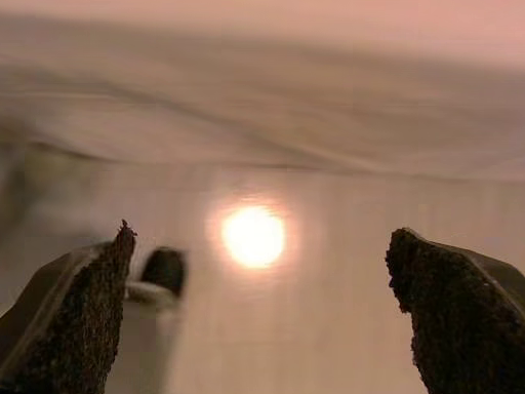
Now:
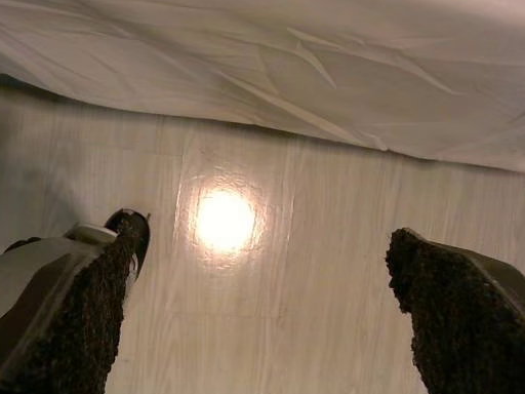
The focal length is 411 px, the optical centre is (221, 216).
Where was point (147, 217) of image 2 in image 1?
[181, 253]
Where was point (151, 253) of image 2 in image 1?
[187, 288]
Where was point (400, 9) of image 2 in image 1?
[418, 74]
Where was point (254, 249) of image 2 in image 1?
[290, 276]
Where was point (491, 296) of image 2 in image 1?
on the gripper
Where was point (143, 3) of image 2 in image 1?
[176, 88]
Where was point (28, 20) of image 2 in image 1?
[72, 105]
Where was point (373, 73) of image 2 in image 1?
[396, 121]
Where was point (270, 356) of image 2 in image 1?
[313, 382]
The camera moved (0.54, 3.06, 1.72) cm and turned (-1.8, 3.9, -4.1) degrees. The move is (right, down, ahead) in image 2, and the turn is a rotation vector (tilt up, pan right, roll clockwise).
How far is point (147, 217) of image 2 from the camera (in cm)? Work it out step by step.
Match in image 1: (181, 253)
Lens distortion: small
Without the rotation = (181, 253) rotated by (1.8, -3.9, 4.1) degrees = (151, 236)
Shift in y = 236 - 217 = 19 px
Pixels from centre = 236 - 216 = 20 px
Depth = (focal length * move down - pixels from centre * move ahead) / shift = (411 * 3.06 - 20 * 1.72) / 19 = (1257.66 - 34.4) / 19 = 1223.26 / 19 = 64.4 cm
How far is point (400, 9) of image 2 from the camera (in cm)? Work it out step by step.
Match in image 1: (418, 74)
Lens distortion: small
Without the rotation = (418, 74) rotated by (1.8, -3.9, 4.1) degrees = (396, 77)
Shift in y = 77 - 9 = 68 px
Pixels from centre = 77 - 216 = -139 px
Depth = (focal length * move down - pixels from centre * move ahead) / shift = (411 * 3.06 - (-139) * 1.72) / 68 = (1257.66 - (-239.08)) / 68 = 1496.74 / 68 = 22.0 cm
